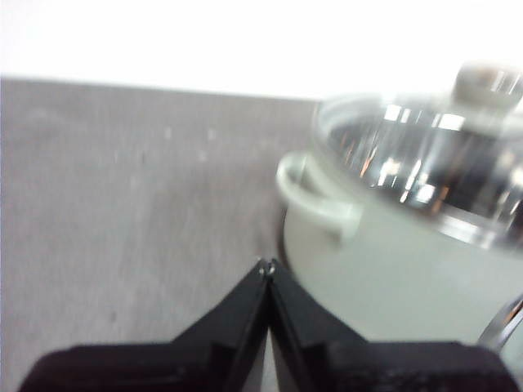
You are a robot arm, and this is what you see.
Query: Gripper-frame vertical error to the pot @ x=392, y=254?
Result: Down 3.9cm
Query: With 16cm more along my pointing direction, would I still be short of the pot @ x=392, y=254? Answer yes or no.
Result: No
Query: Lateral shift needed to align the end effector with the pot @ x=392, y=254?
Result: Right 7.5cm
